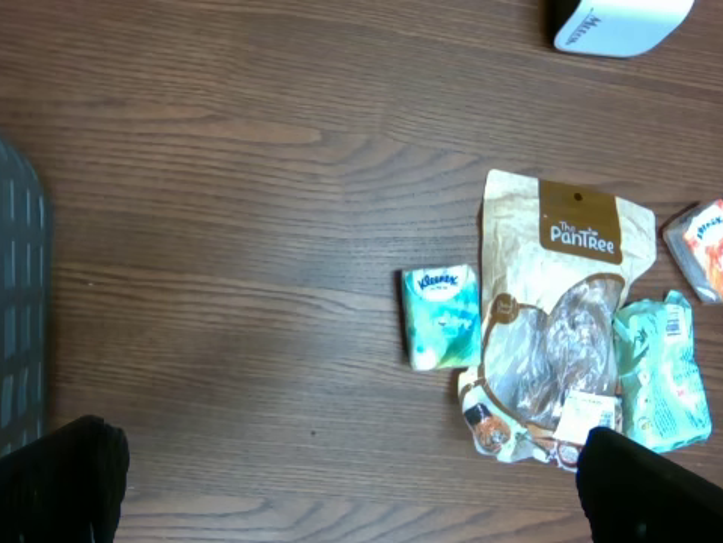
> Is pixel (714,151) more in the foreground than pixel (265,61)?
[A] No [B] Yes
A
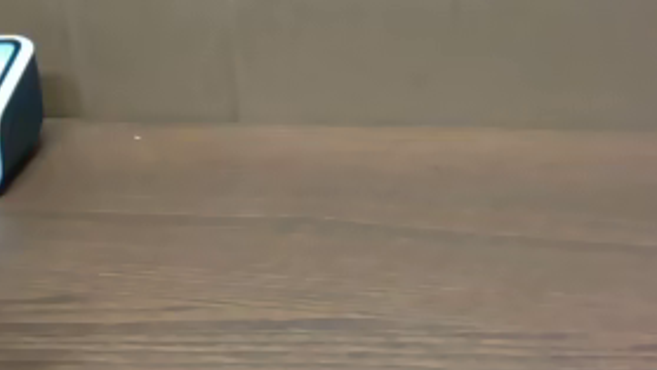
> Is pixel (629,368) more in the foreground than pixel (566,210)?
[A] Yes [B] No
A
